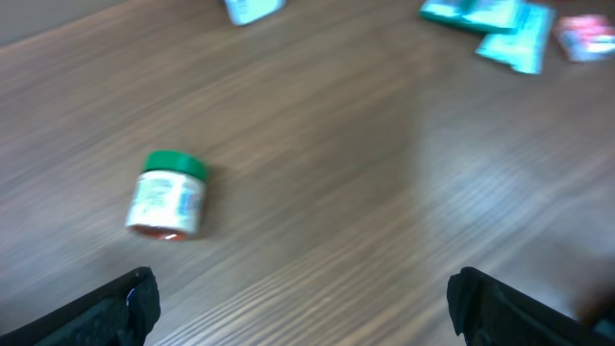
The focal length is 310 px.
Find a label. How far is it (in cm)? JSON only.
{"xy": [169, 192], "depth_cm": 31.1}
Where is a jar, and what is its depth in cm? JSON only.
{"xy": [163, 217], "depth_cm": 30.2}
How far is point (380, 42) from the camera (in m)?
0.489
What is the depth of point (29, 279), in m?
0.335
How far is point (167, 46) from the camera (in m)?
0.474
